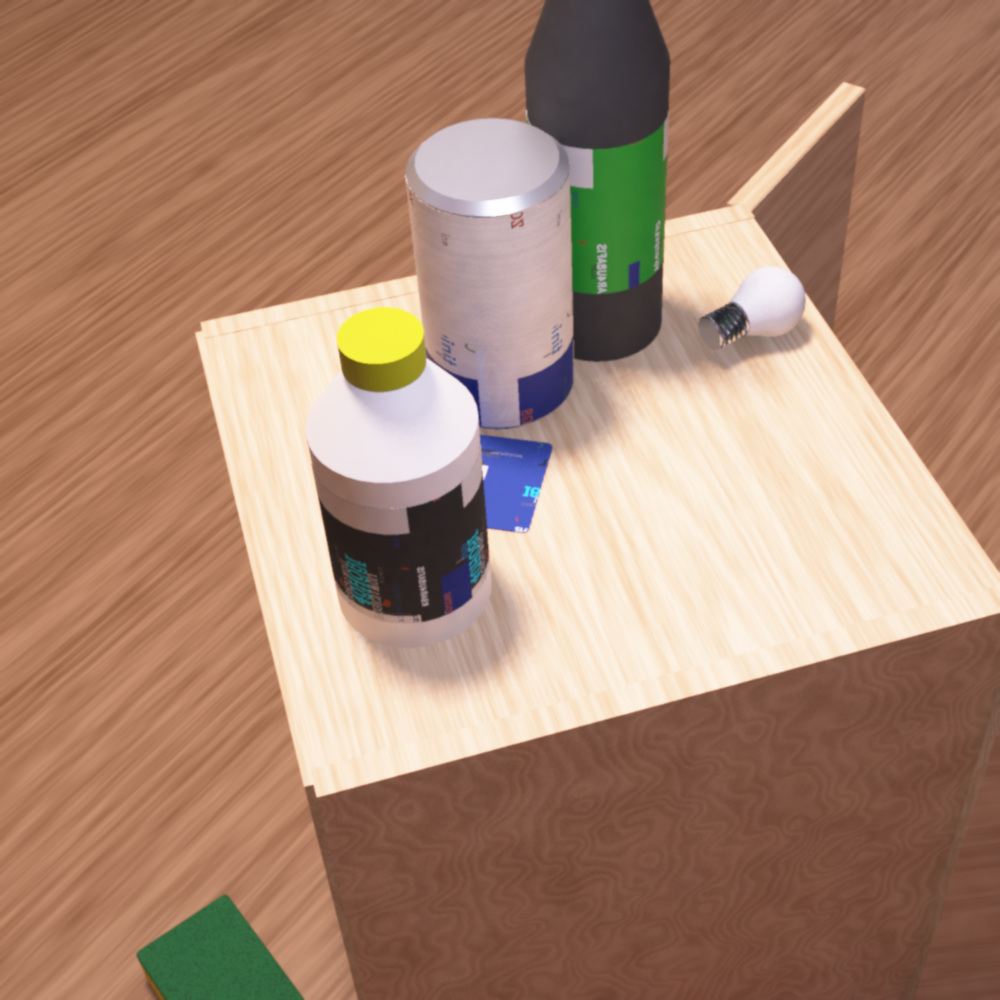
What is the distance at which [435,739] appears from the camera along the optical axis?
0.576 metres

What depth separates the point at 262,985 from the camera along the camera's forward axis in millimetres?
1016

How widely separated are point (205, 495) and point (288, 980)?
0.497m

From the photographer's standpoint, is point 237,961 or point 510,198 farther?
point 237,961

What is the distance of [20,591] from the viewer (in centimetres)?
131.2

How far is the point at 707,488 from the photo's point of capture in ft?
2.162

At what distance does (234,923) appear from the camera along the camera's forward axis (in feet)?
3.440

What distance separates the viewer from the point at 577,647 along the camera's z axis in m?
0.604

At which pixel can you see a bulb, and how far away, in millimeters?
[756, 308], 702 millimeters

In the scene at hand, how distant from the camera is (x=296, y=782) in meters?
1.166

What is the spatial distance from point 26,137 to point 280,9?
38.0cm

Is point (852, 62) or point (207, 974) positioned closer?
point (207, 974)

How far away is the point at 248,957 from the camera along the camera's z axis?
1031 mm

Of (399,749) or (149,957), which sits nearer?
(399,749)

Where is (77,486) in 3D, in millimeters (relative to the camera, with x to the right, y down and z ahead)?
(-379, -12, 1396)

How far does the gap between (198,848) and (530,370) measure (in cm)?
60.6

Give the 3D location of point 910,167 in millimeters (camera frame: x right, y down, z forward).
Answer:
(441, -357, 1670)

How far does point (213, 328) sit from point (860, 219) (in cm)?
102.4
